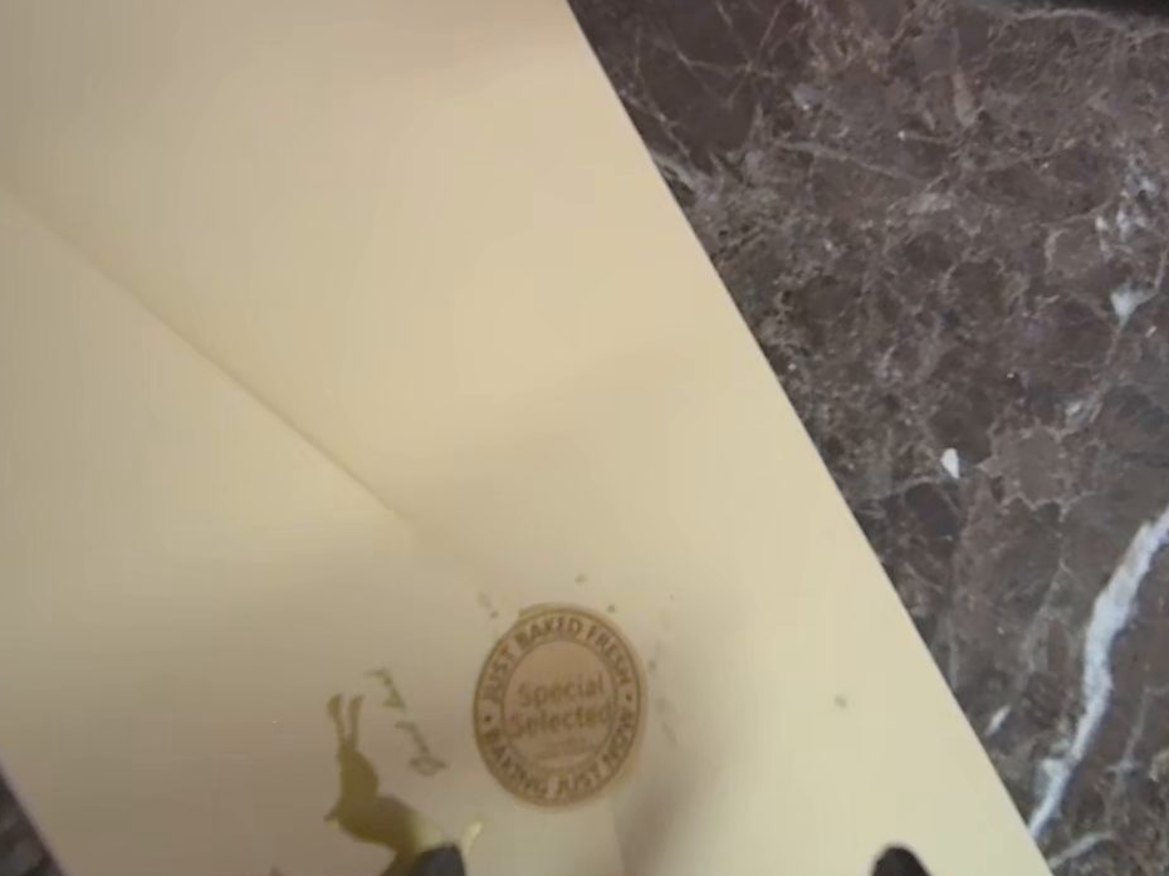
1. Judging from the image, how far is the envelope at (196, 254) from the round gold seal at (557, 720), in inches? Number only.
2.9
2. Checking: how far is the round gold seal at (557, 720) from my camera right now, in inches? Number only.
4.5
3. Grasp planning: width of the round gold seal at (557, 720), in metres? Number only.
0.024
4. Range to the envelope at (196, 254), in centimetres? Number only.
10.7
